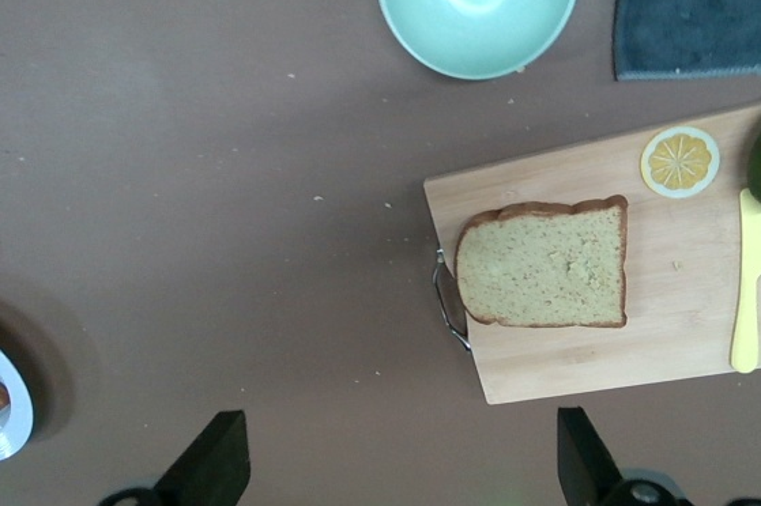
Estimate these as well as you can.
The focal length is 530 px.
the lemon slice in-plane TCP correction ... right: 20.3 centimetres, up: 8.3 centimetres
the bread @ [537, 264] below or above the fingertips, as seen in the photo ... above
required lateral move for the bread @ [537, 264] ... right
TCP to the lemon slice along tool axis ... 25.4 centimetres
